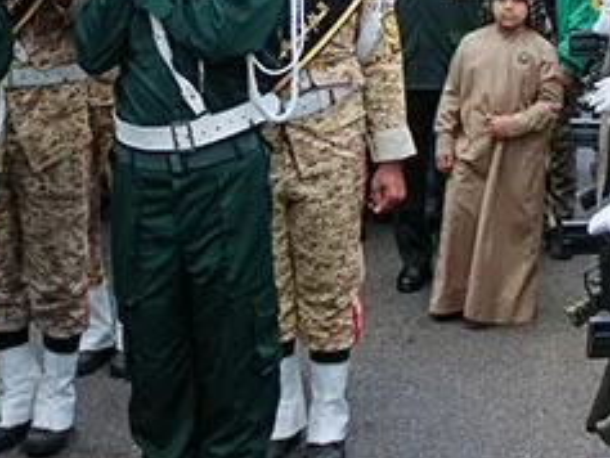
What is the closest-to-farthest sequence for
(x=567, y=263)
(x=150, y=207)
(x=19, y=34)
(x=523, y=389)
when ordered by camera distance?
(x=150, y=207) → (x=19, y=34) → (x=523, y=389) → (x=567, y=263)

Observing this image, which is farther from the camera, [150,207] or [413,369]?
[413,369]

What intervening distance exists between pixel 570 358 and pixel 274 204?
1.80 m

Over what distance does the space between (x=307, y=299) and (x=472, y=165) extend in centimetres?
189

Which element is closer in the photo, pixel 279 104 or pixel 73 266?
pixel 279 104

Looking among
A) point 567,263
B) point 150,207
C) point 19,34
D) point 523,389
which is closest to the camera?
point 150,207

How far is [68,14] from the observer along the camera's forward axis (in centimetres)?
444

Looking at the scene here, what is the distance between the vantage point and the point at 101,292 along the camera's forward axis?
17.6ft

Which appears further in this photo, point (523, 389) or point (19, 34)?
point (523, 389)

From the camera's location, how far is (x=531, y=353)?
18.4ft

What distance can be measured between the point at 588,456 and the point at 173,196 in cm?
194

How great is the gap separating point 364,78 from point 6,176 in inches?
52.5

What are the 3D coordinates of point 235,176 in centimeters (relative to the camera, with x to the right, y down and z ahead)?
(-18, -14, 337)

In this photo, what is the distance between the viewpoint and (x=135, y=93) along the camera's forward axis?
11.1 ft

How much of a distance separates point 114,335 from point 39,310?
1086mm

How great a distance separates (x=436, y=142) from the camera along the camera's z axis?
20.9 feet

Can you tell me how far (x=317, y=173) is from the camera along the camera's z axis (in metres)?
4.33

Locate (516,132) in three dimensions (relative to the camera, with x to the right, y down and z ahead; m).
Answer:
(0.95, -0.44, 5.87)

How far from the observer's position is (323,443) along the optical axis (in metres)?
4.41

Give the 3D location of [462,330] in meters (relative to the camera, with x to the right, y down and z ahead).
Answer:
(0.70, 0.45, 5.91)

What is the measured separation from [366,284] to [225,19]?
11.4ft

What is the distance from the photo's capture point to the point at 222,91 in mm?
3401

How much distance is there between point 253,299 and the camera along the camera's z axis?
342 centimetres
